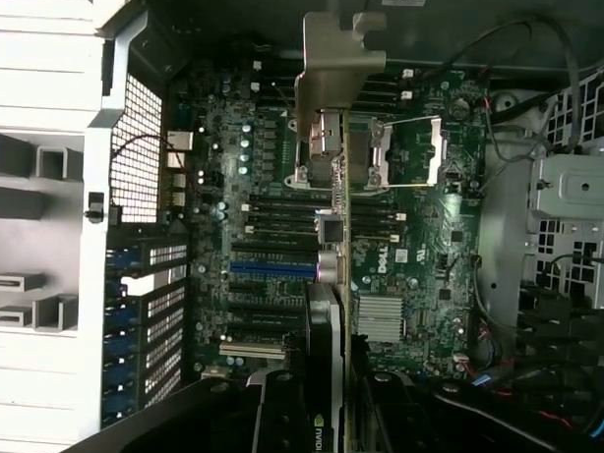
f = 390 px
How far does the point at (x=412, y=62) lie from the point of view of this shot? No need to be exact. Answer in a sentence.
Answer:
Relative to the camera, the point at (x=412, y=62) sits at a depth of 37 cm.
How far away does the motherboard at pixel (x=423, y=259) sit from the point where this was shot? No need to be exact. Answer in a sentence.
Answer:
From the viewpoint of this photo, the motherboard at pixel (x=423, y=259) is 38 cm away.
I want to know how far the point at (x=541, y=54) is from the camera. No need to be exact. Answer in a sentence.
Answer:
The distance between the camera and the point at (x=541, y=54) comes out to 34 cm.
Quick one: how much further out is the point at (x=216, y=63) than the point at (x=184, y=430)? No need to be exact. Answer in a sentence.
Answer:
The depth gap between the point at (x=184, y=430) and the farther point at (x=216, y=63) is 30 cm.
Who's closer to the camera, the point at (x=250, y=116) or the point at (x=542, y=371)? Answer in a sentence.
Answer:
In the depth comparison of the point at (x=250, y=116) and the point at (x=542, y=371), the closer one is the point at (x=542, y=371).
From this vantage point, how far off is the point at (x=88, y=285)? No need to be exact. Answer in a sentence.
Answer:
Looking through the camera, the point at (x=88, y=285) is about 24 cm away.
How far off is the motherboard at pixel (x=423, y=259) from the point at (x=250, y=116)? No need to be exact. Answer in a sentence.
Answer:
The real-world distance between the point at (x=250, y=116) and the motherboard at pixel (x=423, y=259) is approximately 22 cm.
